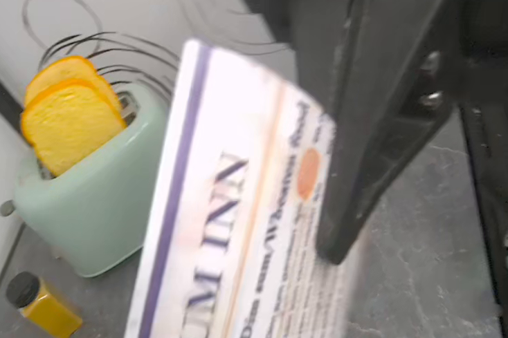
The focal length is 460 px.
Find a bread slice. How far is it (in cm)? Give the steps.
Pixel: (70, 118)
Edges: (33, 146), (104, 95)
Size in pixels = sqrt((104 - 33)^2 + (146 - 95)^2) = 87 px
True size ≈ 10.3 cm
Depth = focal length * true size / size in pixels = 460 * 10.3 / 87 = 54.5 cm
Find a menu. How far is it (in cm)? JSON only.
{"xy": [240, 305], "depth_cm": 12.0}
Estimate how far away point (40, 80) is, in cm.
56.2
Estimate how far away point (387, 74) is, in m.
0.133
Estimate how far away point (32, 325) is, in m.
0.690
